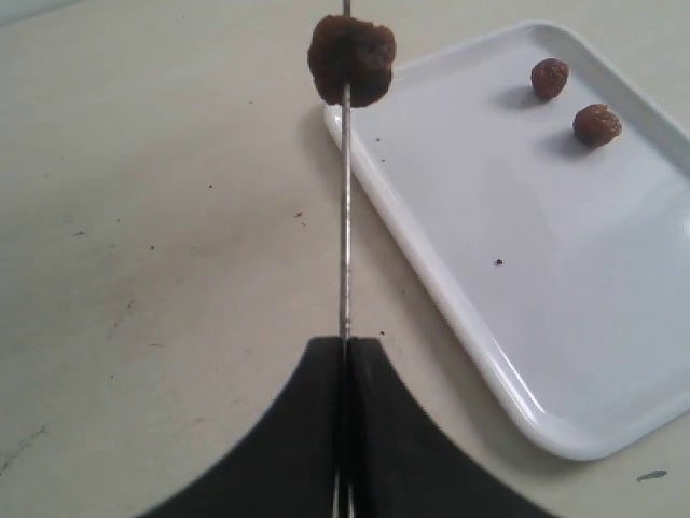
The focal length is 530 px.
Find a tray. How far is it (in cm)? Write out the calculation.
Position in the image: (478, 177)
Endpoints: (451, 48), (683, 411)
Size in pixels = sqrt((683 - 451)^2 + (411 - 48)^2) = 431 px
Physical size: about 25.7 cm
Depth = focal length * physical size / size in pixels = 530 * 25.7 / 431 = 31.6 cm
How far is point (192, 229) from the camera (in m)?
0.309
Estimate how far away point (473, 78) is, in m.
0.364
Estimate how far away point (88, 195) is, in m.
0.325
